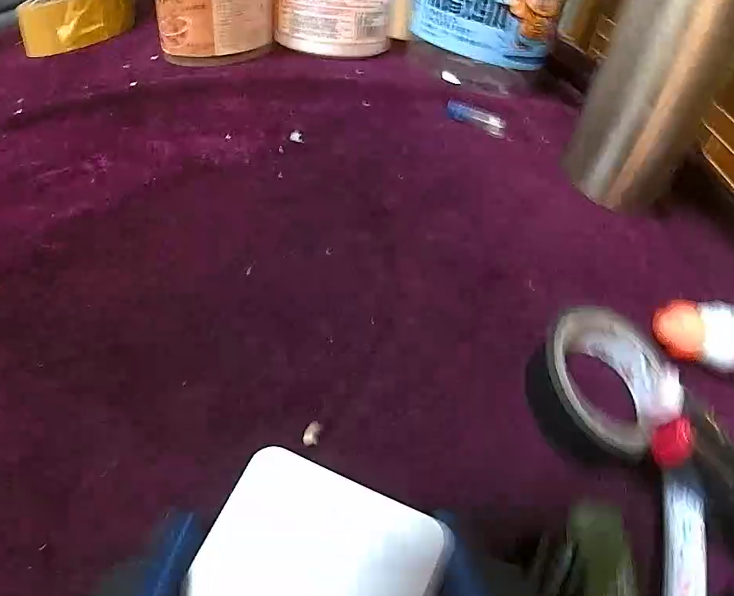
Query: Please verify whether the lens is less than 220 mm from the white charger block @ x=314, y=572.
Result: yes
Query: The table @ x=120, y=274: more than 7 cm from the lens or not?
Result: yes
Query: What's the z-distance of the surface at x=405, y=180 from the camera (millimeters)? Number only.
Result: 216
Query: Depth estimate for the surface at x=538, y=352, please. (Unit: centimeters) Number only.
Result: 15.8
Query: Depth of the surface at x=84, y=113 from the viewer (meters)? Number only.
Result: 0.231
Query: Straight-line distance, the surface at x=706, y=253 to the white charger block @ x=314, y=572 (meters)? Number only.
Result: 0.282
